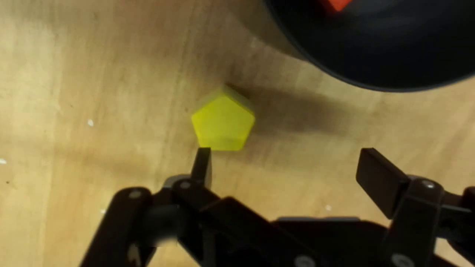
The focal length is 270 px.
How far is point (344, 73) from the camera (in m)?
0.142
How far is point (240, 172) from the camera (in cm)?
23.4
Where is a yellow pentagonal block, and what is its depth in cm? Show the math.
Pixel: (223, 119)
Edges: (198, 108), (248, 135)
Size in pixels = sqrt((248 - 198)^2 + (135 - 108)^2) = 57 px
Real size: about 3.6 cm
Depth = focal length * real size / size in pixels = 270 * 3.6 / 57 = 17.1 cm
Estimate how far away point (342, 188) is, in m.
0.244
